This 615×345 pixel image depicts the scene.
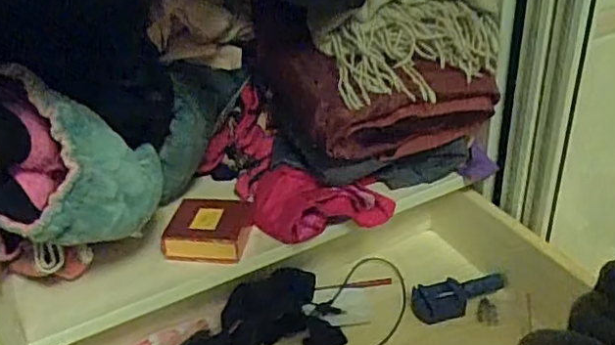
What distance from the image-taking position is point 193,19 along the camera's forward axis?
0.67 metres

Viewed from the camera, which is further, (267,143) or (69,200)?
(267,143)

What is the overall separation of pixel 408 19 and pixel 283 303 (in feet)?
1.15

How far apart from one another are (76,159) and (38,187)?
0.222ft

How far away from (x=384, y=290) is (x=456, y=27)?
1.068 feet

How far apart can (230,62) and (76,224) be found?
31.7 centimetres

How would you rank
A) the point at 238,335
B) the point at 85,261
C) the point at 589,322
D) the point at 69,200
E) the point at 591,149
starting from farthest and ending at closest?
the point at 591,149 > the point at 238,335 > the point at 85,261 > the point at 69,200 > the point at 589,322

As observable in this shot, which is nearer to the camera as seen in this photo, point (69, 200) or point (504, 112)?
point (69, 200)

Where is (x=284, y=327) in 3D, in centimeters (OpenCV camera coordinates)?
(-2.6, 17.7, 69.3)

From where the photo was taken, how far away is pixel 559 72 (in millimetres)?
606

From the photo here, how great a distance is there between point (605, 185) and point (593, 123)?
167 mm

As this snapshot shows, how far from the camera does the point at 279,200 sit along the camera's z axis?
0.67 metres

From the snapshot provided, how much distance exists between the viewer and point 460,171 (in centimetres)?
72.9

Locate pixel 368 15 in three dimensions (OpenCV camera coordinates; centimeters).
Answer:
(6.7, -17.3, 66.6)

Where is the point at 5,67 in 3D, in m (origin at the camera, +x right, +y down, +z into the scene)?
(-0.239, -0.083, 0.484)

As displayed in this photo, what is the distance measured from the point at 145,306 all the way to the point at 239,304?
126mm

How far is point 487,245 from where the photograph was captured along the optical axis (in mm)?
740

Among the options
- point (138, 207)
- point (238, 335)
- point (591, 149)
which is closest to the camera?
point (138, 207)

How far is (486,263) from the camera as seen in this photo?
0.74m

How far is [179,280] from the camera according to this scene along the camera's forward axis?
2.070 feet

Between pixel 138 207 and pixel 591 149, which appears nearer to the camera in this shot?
pixel 138 207

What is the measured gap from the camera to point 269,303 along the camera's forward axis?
700 millimetres

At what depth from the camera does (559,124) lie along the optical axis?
0.63m
